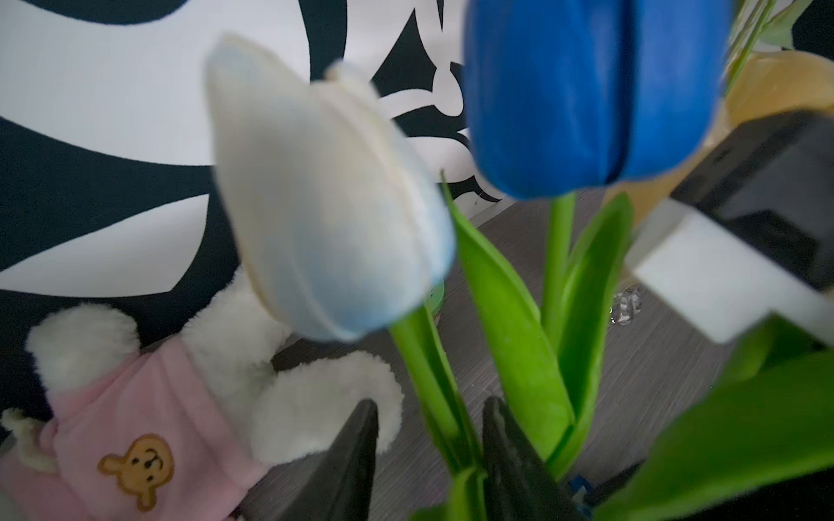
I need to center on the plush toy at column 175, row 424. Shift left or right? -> left
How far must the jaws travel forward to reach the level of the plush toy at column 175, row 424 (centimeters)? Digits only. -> 5.6
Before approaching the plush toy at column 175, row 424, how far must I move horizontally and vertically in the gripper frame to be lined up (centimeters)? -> left 15.8, then down 8.7
